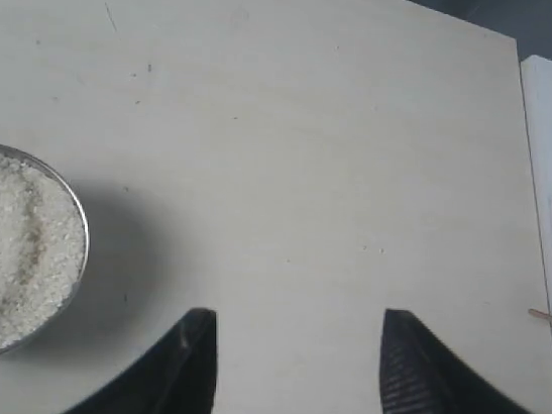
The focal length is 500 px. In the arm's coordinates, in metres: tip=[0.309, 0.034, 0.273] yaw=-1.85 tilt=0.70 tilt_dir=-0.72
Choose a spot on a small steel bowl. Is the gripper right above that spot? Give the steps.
Small steel bowl: at (16, 153)
Where the gripper would land: (168, 343)
Offset right in the image ~ -0.112 m
Offset up in the image ~ 0.118 m
Image right, in the arm's axes = (cos(yaw), sin(yaw)) = (cos(-1.85), sin(-1.85)) = (-0.276, -0.961)
Image up, in the arm's axes = (-sin(yaw), cos(yaw)) = (0.961, -0.276)
Move = offset right * image right + offset up * image up = -0.112 * (-0.276, -0.961) + 0.118 * (0.961, -0.276) = (0.144, 0.075) m
Goal = tip + move = (0.309, 0.034) + (0.144, 0.075) = (0.453, 0.109) m
Distance to move = sqrt(0.144**2 + 0.075**2) = 0.162 m
Lined up (within 0.02 m)? 0.162 >= 0.02, so no
